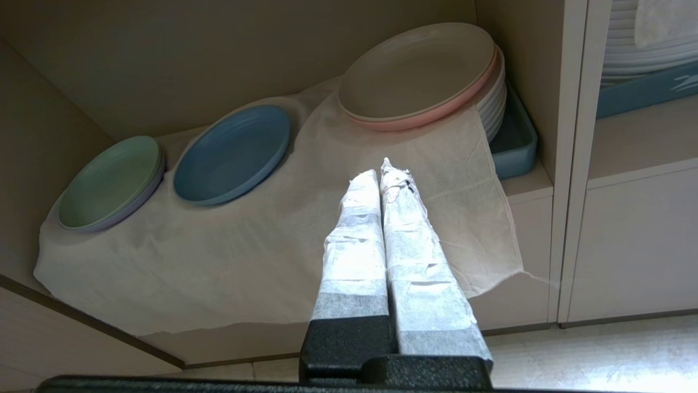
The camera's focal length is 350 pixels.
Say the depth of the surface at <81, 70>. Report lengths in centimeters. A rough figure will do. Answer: Roughly 66 centimeters
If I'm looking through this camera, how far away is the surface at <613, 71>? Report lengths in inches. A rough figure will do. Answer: Roughly 15 inches
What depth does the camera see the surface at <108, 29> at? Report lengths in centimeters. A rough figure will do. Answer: Roughly 60 centimeters
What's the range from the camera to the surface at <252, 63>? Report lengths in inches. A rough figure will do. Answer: Roughly 25 inches
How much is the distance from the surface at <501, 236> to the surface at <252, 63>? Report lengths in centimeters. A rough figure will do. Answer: Roughly 52 centimeters
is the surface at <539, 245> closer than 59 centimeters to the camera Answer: Yep
